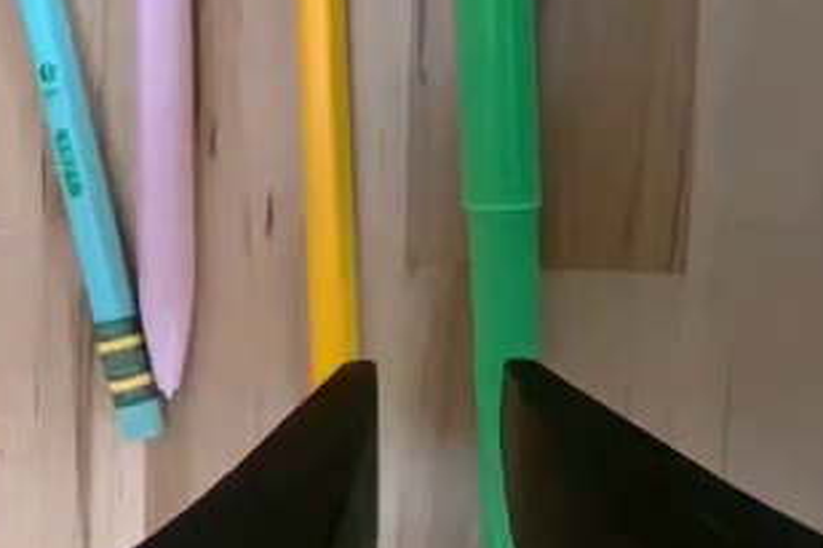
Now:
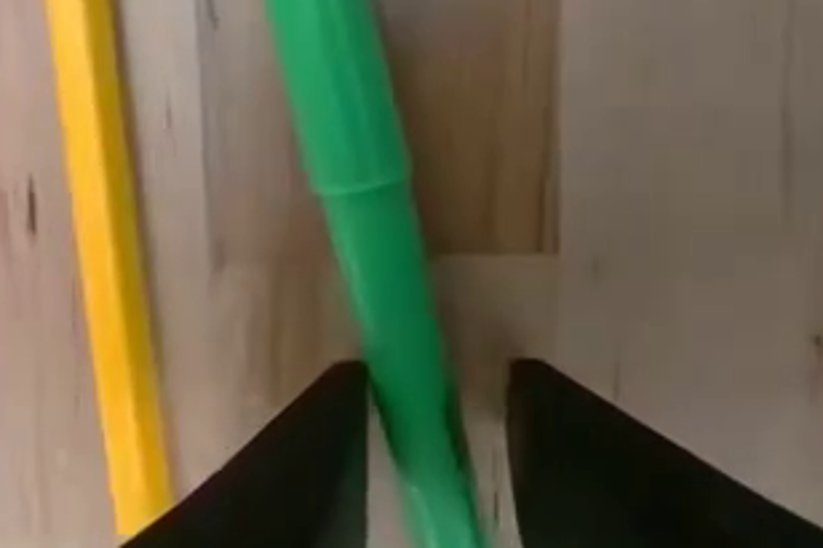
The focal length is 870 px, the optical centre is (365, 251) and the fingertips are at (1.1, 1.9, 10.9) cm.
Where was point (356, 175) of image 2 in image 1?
[501, 196]
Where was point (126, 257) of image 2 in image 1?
[344, 257]
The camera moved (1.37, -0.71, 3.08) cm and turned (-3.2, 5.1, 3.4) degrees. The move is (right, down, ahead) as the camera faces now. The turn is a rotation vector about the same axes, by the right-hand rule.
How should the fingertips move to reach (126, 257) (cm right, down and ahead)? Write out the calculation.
In image 1: (344, 257)
Lens distortion: small
Corrected for the turn = (344, 257) rotated by (3.2, -5.1, -3.4) degrees = (265, 212)
Parallax in x = 265 - 126 = 139 px
Pixels from centre = 265 - 365 = -100 px
Depth = (focal length × move right - pixels from centre × move ahead) / parallax = (870 × 1.37 - (-100) × 3.08) / 139 = (1191.9 - (-308)) / 139 = 1499.9 / 139 = 10.8 cm
Right of the camera = (x - centre x) × depth / focal length = (126 - 365) × 10.8 / 870 = -3.0 cm
Down from the camera = (y - centre y) × depth / focal length = (257 - 251) × 10.8 / 870 = 0.1 cm
From the fingertips = (right, down, depth) - fingertips = (-3.0, 0.1, 10.8) - (1.1, 1.9, 10.9) = (-4.1, -1.8, -0.1) cm
Is that point where the fingertips would close? maybe
